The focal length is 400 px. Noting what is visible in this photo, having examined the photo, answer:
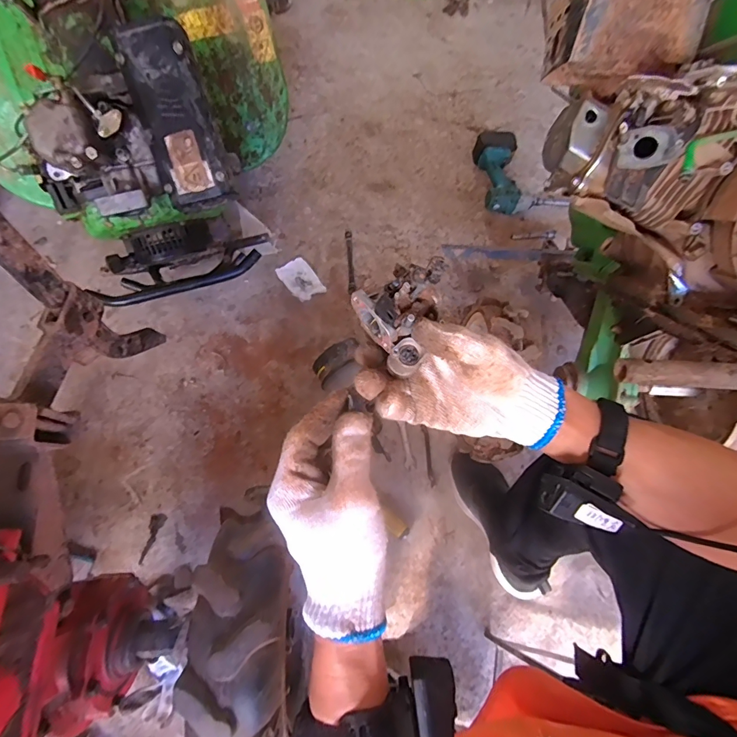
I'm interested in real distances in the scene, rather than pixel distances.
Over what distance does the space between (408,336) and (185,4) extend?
957mm

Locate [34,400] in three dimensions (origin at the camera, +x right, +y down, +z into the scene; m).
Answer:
(-0.406, 0.039, 0.487)

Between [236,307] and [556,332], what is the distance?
0.820 m

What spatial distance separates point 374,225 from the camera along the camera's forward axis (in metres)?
1.179

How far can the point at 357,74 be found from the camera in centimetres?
145.1

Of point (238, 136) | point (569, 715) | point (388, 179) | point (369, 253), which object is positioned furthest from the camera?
point (388, 179)

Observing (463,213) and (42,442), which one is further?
(463,213)

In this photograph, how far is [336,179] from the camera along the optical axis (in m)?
1.248

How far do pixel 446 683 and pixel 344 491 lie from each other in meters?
0.150

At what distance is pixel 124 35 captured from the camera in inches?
22.21

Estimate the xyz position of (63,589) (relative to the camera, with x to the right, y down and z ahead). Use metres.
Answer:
(-0.378, 0.274, 0.496)

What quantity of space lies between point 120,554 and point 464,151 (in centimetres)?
144.8

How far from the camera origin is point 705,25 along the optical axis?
1.334 feet

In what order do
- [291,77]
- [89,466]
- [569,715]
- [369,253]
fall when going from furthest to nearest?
[291,77]
[369,253]
[89,466]
[569,715]

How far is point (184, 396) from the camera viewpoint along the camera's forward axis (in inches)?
35.28

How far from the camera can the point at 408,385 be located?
1.136ft

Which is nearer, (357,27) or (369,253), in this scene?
(369,253)

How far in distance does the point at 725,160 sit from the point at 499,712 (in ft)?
2.170

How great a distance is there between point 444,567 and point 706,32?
846 millimetres

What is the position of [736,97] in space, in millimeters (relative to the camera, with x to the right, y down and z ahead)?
(370, -272, 402)

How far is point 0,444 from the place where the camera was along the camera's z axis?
17.82 inches

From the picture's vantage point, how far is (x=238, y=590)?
44.5 centimetres

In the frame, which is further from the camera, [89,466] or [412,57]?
[412,57]
